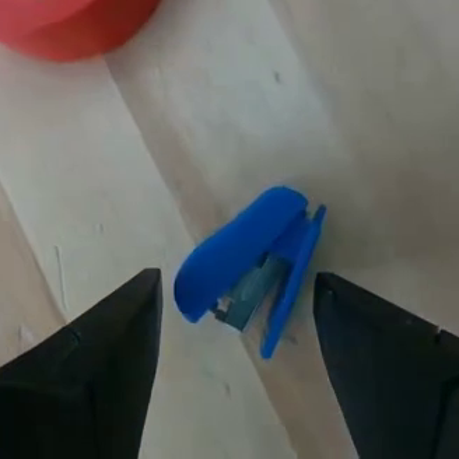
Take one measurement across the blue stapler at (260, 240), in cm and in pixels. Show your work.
Real size: about 3.7 cm
Opposite edges: (221, 320), (287, 188)
Apparent size = sqrt((287 - 221)^2 + (320 - 188)^2) = 148 px
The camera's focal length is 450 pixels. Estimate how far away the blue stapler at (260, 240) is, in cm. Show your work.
Depth = focal length * real size / apparent size = 450 * 3.7 / 148 = 11.2 cm
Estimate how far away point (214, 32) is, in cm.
12.0
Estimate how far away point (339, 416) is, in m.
0.12
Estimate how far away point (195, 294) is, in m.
0.11
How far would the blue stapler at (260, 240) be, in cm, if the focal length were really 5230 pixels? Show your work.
Depth = focal length * real size / apparent size = 5230 * 3.7 / 148 = 130.8 cm
